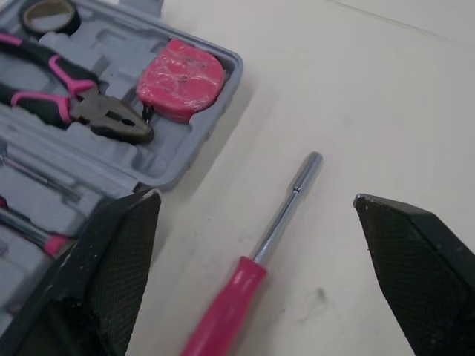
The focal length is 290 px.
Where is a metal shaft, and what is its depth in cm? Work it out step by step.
Position in the image: (307, 173)
Edges: (260, 263), (318, 153)
Span in pixels = √((318 − 260)² + (263 − 153)²) = 124 px
Real span ≈ 8.6 cm
Depth = focal length × real span ÷ span in pixels = 290 × 8.6 ÷ 124 = 20.1 cm
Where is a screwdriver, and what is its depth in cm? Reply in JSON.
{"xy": [211, 339], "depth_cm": 15.7}
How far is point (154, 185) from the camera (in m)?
0.177
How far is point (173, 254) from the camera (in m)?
0.179
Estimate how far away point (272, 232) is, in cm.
18.6
